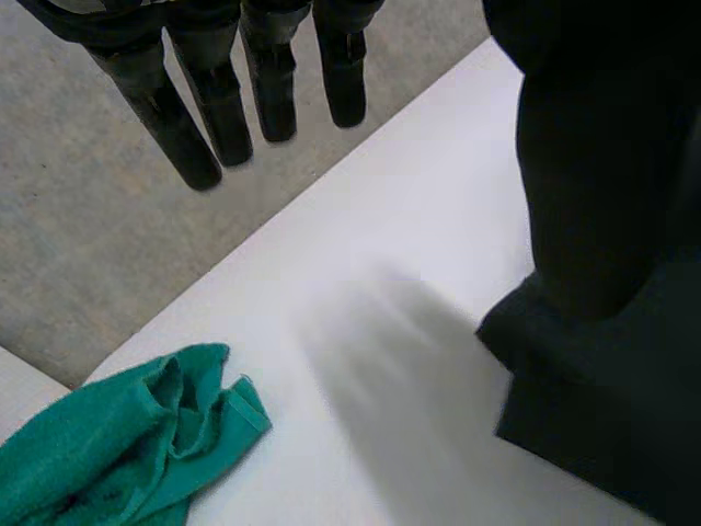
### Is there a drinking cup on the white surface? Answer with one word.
No

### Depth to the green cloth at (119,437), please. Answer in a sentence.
The green cloth at (119,437) sits 26.1cm from the camera.

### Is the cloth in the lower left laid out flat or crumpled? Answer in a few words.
It is crumpled.

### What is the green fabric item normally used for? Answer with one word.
Cleaning

